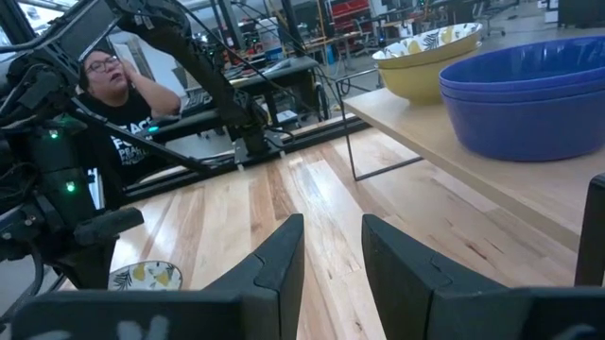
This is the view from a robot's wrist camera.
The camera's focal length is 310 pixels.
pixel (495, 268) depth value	316 mm.
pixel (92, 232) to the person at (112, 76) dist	1334 mm.
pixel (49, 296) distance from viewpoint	36 mm.
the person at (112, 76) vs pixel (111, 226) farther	The person at (112, 76).
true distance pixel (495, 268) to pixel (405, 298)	311 mm.
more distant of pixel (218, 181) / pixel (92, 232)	Pixel (218, 181).
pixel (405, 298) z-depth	71 mm.
